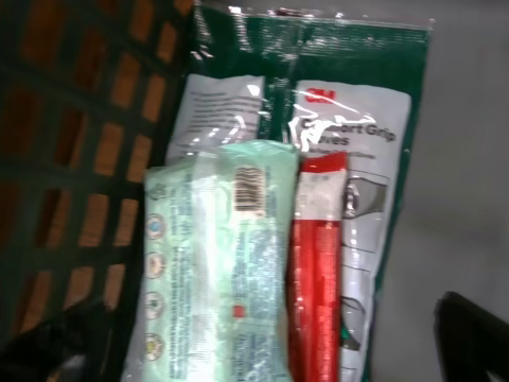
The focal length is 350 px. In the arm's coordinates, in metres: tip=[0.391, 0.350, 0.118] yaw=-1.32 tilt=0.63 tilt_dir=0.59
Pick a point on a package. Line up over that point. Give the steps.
Package: at (313, 285)
Going straight down, the gripper lands at: (308, 282)
Error right in the image ≈ 0.002 m
Error up in the image ≈ -0.001 m
Image right, in the arm's axes = (cos(yaw), sin(yaw)) = (cos(-1.32), sin(-1.32)) = (0.248, -0.969)
Image up, in the arm's axes = (-sin(yaw), cos(yaw)) = (0.969, 0.248)
Move = error right * image right + error up * image up = 0.002 * (0.248, -0.969) + (-0.001) * (0.969, 0.248) = (0.000, -0.002) m
Goal = tip + move = (0.391, 0.350) + (0.000, -0.002) = (0.391, 0.348) m
Length of the move = sqrt(0.000^2 + (-0.002)^2) = 0.002 m
Already lined up (within 0.02 m)? 0.002 < 0.02, so yes
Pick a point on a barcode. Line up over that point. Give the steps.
Barcode: at (249, 175)
Going straight down, the gripper lands at: (308, 282)
Error right in the image ≈ -0.027 m
Error up in the image ≈ 0.051 m
Image right, in the arm's axes = (cos(yaw), sin(yaw)) = (cos(-1.32), sin(-1.32)) = (0.248, -0.969)
Image up, in the arm's axes = (-sin(yaw), cos(yaw)) = (0.969, 0.248)
Move = error right * image right + error up * image up = -0.027 * (0.248, -0.969) + 0.051 * (0.969, 0.248) = (0.043, 0.039) m
Goal = tip + move = (0.391, 0.350) + (0.043, 0.039) = (0.434, 0.389) m
Length of the move = sqrt(0.043^2 + 0.039^2) = 0.058 m
Already lined up (within 0.02 m)? 0.058 >= 0.02, so no
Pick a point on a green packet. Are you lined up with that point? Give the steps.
Green packet: at (209, 337)
Going straight down, the gripper lands at: (308, 282)
Error right in the image ≈ -0.045 m
Error up in the image ≈ -0.026 m
Image right, in the arm's axes = (cos(yaw), sin(yaw)) = (cos(-1.32), sin(-1.32)) = (0.248, -0.969)
Image up, in the arm's axes = (-sin(yaw), cos(yaw)) = (0.969, 0.248)
Move = error right * image right + error up * image up = -0.045 * (0.248, -0.969) + (-0.026) * (0.969, 0.248) = (-0.036, 0.037) m
Goal = tip + move = (0.391, 0.350) + (-0.036, 0.037) = (0.355, 0.387) m
Length of the move = sqrt((-0.036)^2 + 0.037^2) = 0.052 m
Lined up (within 0.02 m)? 0.052 >= 0.02, so no
